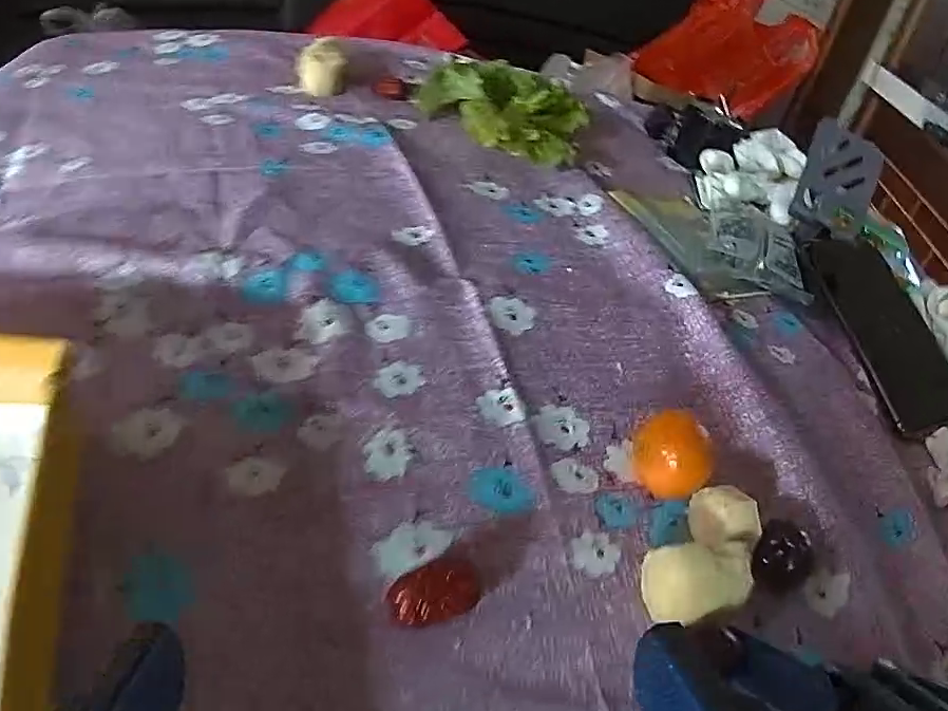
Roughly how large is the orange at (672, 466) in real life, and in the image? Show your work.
True size ≈ 3.5 cm
Endpoints: (670, 409), (674, 498)
Size in the image = √((674 - 670)² + (498 - 409)²) = 89 px
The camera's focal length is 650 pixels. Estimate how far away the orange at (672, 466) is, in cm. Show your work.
Depth = focal length · true size / size in the image = 650 · 3.5 / 89 = 25.6 cm
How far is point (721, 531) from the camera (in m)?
0.224
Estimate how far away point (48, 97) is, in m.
0.376
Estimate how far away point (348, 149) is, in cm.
38.1
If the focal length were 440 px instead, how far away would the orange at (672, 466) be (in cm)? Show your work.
Depth = focal length · true size / size in the image = 440 · 3.5 / 89 = 17.3 cm
